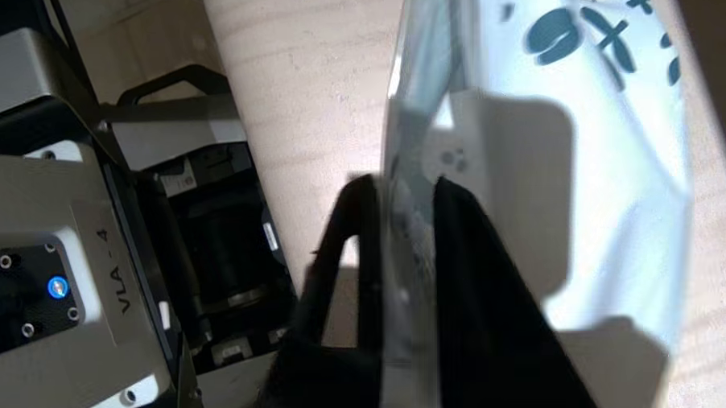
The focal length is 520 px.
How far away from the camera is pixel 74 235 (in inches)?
13.29

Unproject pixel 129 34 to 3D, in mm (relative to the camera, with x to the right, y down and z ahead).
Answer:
(-512, -372, 1139)

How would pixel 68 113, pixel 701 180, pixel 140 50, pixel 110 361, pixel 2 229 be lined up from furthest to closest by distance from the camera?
pixel 140 50 → pixel 68 113 → pixel 110 361 → pixel 2 229 → pixel 701 180

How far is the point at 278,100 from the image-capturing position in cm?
25.5

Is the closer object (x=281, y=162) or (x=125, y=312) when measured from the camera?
(x=281, y=162)

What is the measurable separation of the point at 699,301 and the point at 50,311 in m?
0.426

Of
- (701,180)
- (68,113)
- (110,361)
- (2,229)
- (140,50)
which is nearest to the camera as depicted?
(701,180)

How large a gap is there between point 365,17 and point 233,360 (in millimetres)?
741

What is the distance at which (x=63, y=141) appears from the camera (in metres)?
0.378

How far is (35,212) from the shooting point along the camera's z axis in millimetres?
308

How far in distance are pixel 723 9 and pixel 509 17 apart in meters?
0.147

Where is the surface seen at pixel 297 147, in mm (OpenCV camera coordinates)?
(-32, -27, 253)

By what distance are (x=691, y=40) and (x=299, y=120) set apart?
0.179 metres

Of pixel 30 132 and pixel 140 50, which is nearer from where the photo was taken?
pixel 30 132

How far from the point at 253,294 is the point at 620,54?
0.769m

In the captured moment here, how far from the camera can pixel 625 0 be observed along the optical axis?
0.153 metres

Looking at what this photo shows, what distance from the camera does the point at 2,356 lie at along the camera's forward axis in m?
0.249

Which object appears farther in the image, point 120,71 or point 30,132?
point 120,71

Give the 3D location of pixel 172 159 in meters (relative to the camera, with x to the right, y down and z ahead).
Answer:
(-0.304, -0.071, 0.832)

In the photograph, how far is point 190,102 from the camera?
0.835m

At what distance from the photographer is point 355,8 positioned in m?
0.247

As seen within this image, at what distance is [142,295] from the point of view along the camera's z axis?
38.7 centimetres

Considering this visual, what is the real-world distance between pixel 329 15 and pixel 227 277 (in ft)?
2.221
